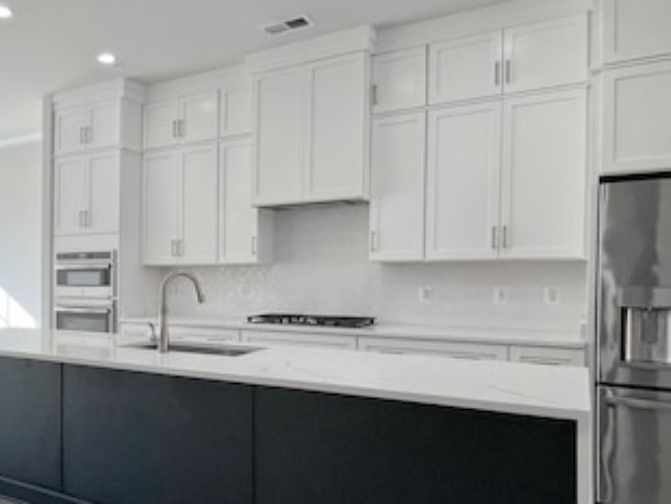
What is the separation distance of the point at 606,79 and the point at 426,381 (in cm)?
239

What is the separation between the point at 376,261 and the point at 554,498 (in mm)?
2746

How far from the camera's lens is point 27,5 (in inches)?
141

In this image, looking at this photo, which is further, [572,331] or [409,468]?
[572,331]

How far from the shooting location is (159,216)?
5.23 m

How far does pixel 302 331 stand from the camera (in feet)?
14.2

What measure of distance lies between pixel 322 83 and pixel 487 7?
3.68 feet

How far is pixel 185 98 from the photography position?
5.18 m

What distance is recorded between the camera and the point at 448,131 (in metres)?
4.37

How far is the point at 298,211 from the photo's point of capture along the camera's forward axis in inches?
200

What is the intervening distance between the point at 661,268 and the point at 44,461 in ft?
10.9

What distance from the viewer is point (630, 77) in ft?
12.3

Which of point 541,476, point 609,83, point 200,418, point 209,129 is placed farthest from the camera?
point 209,129

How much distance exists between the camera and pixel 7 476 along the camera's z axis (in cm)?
299

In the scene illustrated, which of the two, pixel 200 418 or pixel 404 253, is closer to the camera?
pixel 200 418

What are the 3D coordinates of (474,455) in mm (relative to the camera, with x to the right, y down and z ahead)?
(426, 662, 2126)

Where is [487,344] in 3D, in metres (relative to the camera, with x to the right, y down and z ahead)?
(0.85, 0.55, 3.92)

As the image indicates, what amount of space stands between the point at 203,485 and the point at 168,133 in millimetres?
3514

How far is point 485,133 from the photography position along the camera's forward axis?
4290mm

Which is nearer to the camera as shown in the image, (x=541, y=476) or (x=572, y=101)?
(x=541, y=476)

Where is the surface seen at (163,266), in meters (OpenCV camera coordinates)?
(-1.54, 0.12, 5.32)

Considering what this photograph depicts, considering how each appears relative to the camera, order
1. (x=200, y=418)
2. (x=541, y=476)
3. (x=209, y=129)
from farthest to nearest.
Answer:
(x=209, y=129)
(x=200, y=418)
(x=541, y=476)

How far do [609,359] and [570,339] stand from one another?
27cm
